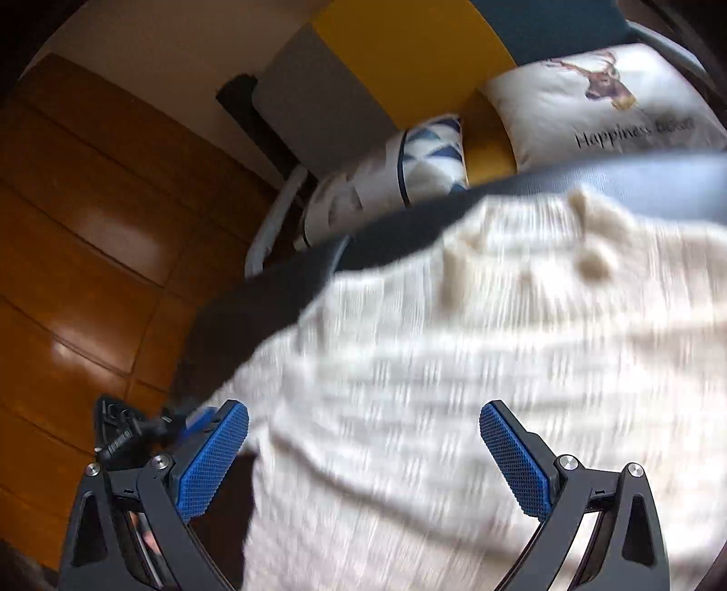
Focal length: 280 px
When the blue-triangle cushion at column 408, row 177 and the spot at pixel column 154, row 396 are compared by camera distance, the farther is the spot at pixel column 154, row 396.
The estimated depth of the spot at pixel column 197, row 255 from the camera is 40.9 in.
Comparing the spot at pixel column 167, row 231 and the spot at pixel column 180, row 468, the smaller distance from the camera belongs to the spot at pixel column 180, row 468.
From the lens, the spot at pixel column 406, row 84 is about 21.0 in away.
